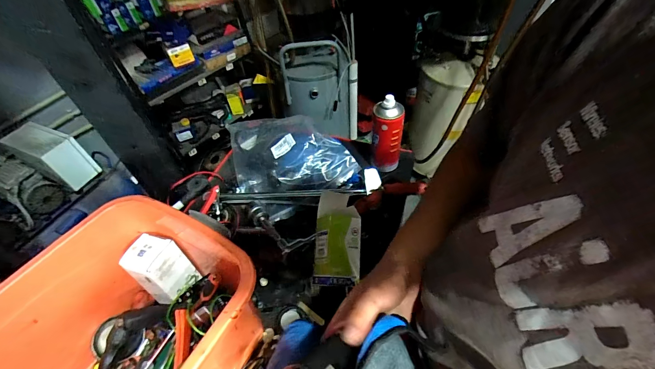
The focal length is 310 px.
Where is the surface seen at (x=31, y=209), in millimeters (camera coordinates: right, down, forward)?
(-1067, 90, 1112)

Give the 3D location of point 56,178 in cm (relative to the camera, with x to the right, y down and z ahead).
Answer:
(-101.2, -2.3, 115.5)

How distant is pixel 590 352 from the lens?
0.626 feet

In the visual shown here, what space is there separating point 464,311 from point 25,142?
4.935 ft

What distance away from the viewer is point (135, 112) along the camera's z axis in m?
1.468

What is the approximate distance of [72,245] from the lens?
398 mm

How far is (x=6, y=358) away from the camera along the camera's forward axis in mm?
380

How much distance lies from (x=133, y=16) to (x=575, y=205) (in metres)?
1.534

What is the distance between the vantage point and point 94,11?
3.500ft

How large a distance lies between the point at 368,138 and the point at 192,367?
2032mm

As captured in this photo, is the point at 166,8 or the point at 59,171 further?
the point at 166,8

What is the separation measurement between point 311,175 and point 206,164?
1.462 metres

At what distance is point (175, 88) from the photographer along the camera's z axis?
1.642 metres

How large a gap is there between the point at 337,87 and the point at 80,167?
1143mm

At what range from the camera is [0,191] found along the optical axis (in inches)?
41.48

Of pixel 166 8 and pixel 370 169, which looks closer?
pixel 370 169

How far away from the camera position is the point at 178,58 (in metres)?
1.475

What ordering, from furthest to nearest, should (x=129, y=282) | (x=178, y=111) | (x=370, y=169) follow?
(x=178, y=111) > (x=370, y=169) > (x=129, y=282)

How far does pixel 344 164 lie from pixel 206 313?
1.301 ft

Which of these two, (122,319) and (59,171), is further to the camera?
(59,171)

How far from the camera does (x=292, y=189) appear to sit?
0.657 m

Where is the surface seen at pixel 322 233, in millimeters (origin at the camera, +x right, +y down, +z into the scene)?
(-9, 83, 524)

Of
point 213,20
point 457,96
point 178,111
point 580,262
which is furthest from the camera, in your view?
point 213,20
